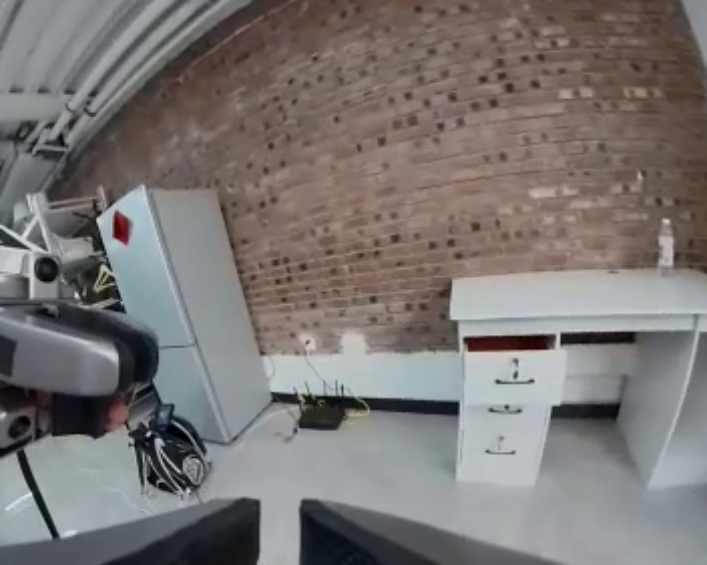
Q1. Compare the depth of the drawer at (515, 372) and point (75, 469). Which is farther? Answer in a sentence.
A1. Between the drawer at (515, 372) and point (75, 469), the greater distance from the camera belongs to point (75, 469).

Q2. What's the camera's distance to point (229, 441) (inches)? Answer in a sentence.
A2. In this image, the depth of point (229, 441) is roughly 61.7 in.

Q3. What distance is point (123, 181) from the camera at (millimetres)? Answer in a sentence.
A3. Seen from the camera, point (123, 181) lies at a depth of 2144 mm.

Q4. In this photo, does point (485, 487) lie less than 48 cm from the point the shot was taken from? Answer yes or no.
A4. No.

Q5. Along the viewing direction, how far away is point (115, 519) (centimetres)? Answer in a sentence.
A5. From the lens, point (115, 519) is about 94.3 cm away.

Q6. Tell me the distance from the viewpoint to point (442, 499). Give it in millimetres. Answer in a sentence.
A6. The depth of point (442, 499) is 1081 mm.

